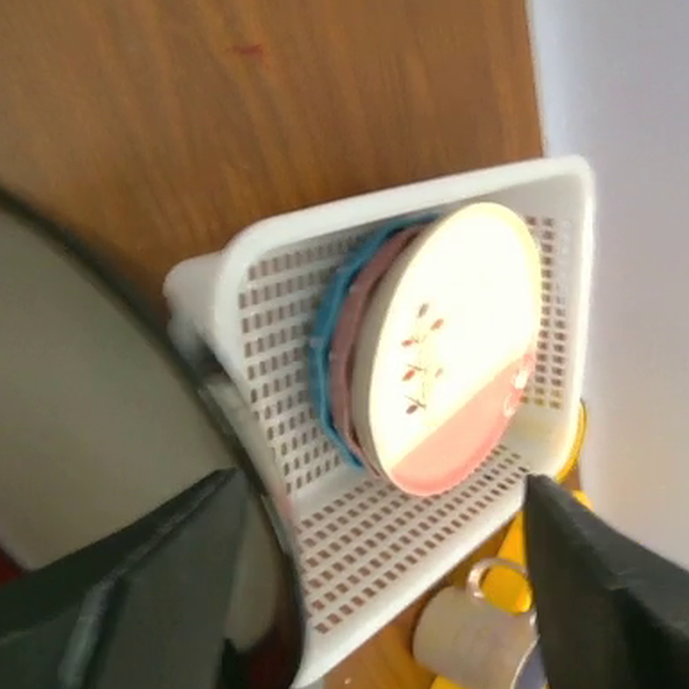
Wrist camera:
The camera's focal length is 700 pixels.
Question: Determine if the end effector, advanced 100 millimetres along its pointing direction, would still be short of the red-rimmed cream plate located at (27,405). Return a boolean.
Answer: False

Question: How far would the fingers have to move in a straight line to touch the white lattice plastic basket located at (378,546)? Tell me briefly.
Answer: It measures 346 millimetres.

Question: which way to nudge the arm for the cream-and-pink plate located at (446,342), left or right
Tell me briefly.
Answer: That's right.

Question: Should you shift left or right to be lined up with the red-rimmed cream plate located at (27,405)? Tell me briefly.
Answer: Left.

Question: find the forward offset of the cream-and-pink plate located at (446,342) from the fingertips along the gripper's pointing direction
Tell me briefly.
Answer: The cream-and-pink plate located at (446,342) is 252 millimetres ahead.

